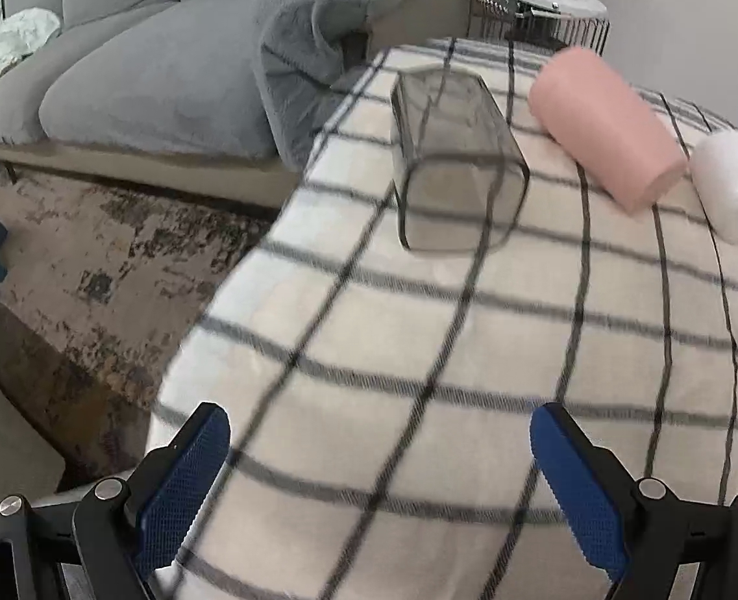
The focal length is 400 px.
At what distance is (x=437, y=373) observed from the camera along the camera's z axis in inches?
6.86

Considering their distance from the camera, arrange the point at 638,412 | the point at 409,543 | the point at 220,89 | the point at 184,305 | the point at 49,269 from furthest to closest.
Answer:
the point at 49,269, the point at 184,305, the point at 220,89, the point at 638,412, the point at 409,543

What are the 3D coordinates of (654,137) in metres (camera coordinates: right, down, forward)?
(0.175, -0.100, 0.183)

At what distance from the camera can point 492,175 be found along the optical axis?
164mm

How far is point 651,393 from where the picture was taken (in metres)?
0.162

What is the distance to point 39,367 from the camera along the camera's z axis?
689 millimetres

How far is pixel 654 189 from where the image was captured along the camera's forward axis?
197mm

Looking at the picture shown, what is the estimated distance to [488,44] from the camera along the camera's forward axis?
352 mm

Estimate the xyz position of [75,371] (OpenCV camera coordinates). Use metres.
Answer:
(-0.644, 0.156, 0.688)

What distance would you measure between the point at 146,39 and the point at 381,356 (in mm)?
853

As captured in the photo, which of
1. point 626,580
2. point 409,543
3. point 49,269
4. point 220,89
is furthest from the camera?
point 49,269

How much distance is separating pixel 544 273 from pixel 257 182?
0.536m

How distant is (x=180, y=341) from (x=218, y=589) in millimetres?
673

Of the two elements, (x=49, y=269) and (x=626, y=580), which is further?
(x=49, y=269)

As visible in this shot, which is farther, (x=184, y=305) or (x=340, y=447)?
(x=184, y=305)

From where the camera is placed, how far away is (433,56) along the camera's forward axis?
1.087 feet

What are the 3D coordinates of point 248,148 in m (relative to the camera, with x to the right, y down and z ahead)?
(-0.177, -0.221, 0.534)

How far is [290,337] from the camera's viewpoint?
0.185 m

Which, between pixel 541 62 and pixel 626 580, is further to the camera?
pixel 541 62

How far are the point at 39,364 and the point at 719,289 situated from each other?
114.8 centimetres

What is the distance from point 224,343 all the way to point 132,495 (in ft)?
0.404

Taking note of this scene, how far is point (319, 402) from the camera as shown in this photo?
0.169m

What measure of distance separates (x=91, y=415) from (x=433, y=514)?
0.787 meters
